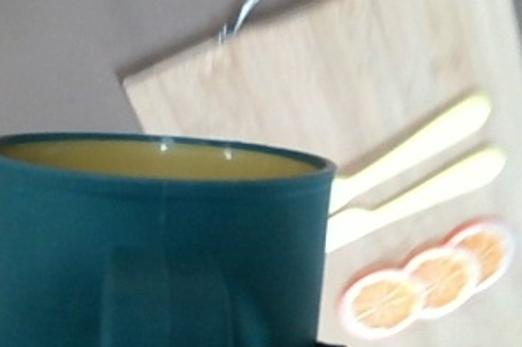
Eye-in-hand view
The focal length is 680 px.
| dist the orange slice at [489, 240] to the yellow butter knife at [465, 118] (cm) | 10.0 |
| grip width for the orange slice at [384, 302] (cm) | 5.8 |
